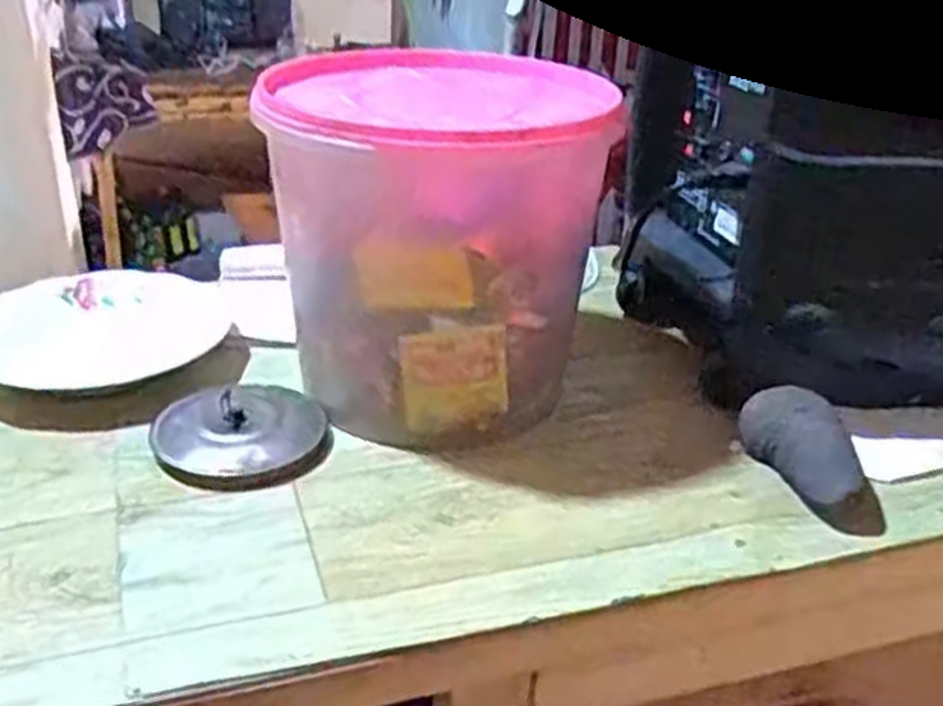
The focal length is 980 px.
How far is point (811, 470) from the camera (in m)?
0.650
